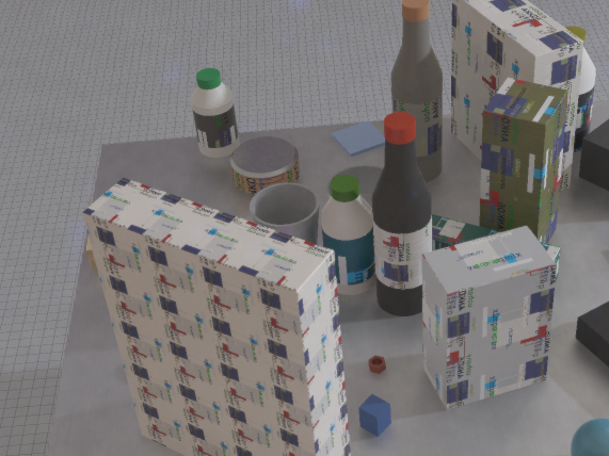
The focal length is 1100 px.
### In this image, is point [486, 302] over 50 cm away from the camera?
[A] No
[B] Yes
[B]

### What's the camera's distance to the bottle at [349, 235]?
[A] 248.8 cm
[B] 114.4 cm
[B]

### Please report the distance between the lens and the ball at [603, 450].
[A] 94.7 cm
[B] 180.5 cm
[A]

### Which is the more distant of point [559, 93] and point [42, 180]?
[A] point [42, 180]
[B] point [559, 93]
[A]

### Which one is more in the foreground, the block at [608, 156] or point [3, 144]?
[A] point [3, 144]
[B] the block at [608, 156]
[B]

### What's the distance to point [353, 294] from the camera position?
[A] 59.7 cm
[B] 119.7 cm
[B]

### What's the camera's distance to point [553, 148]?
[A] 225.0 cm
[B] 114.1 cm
[B]

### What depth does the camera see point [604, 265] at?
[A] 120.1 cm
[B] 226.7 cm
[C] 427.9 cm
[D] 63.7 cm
[A]

